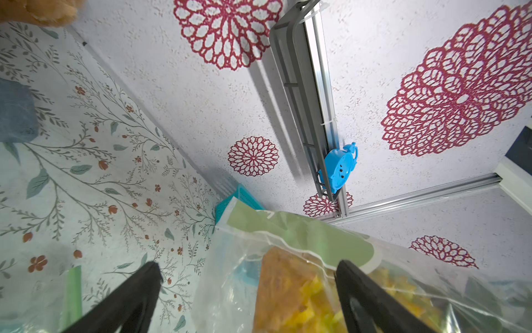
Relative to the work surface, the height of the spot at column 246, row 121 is 193mm.
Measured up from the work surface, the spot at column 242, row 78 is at 237mm.
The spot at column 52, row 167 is 0mm above the work surface.
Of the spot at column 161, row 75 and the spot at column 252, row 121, the spot at column 161, row 75 is lower.
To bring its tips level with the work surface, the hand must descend 287mm.
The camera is 333mm above the work surface.
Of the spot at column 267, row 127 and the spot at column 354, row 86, the spot at column 267, row 127 is lower.
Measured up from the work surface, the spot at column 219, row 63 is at 205mm.
